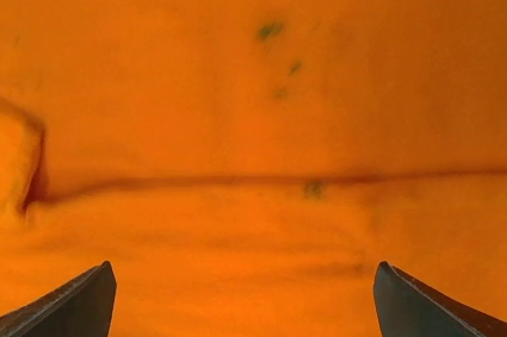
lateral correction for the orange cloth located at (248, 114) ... Right: 0.3 centimetres.
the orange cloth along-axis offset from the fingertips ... 10.8 centimetres.
